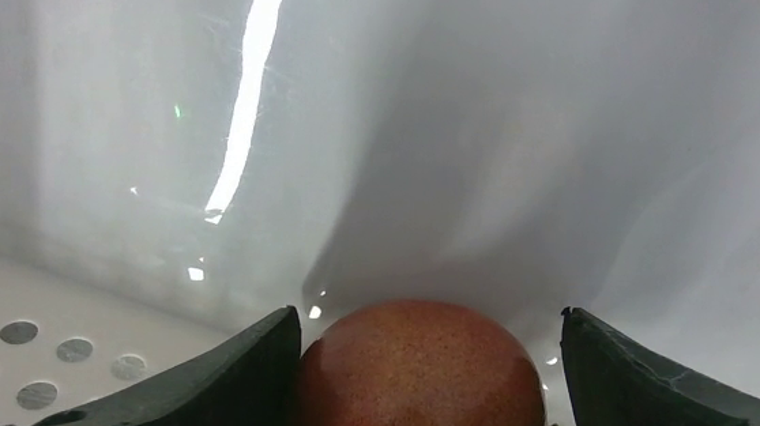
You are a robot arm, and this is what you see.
The brown fruit seen at (416,415) lies roughly 1.6 inches from the fingertips.
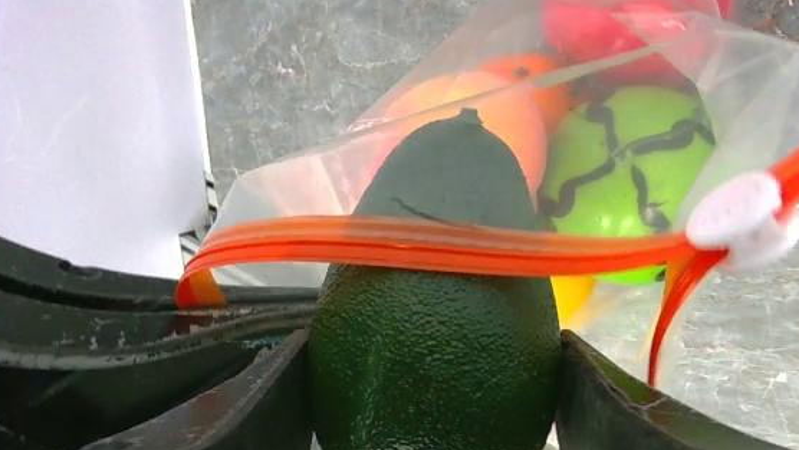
The white slider seen at (735,220) lies roughly 3.0 inches from the fingertips.
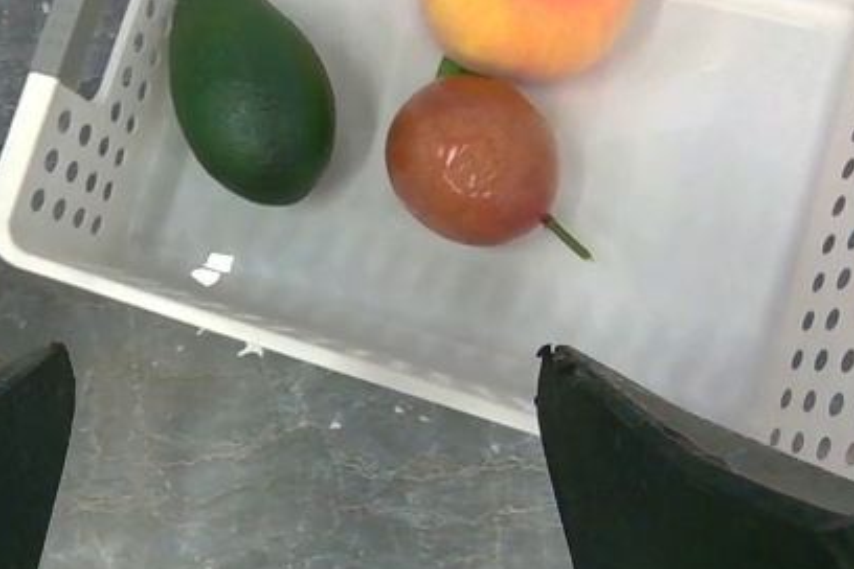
The brown fruit seen at (472,155) lies roughly 6.2 inches from the fingertips.
